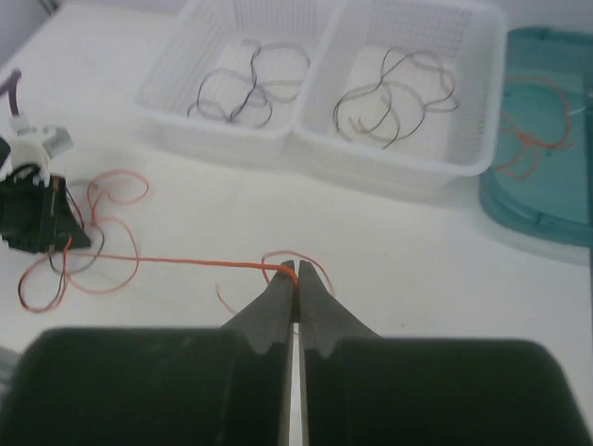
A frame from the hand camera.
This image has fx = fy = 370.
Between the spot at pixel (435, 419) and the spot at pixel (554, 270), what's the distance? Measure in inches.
Looks like 22.4 in.
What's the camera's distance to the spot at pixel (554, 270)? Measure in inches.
19.1 in or so.
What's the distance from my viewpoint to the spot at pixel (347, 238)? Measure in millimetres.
Estimated at 527 mm.
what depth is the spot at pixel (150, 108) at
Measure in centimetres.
Somewhere near 57.9 cm.
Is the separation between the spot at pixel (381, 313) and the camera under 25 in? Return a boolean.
true
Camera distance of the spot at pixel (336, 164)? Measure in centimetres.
About 56.4 cm.
